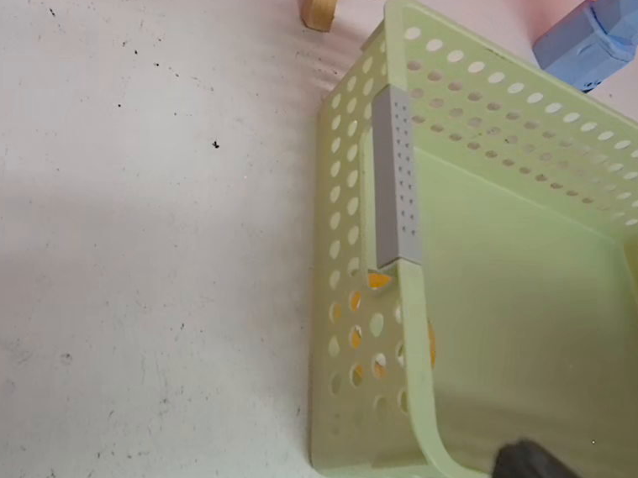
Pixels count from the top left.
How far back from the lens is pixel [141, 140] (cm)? Depth: 26.2 centimeters.
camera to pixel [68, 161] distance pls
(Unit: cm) It's roughly 23.6 centimeters from the lens.
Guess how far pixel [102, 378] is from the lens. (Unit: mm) Pixel [102, 378] sits about 215 millimeters away.
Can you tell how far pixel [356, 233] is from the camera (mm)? It's about 261 millimeters away.
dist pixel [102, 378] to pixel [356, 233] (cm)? I'd say 12.2 centimeters.
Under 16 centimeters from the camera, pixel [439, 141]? no
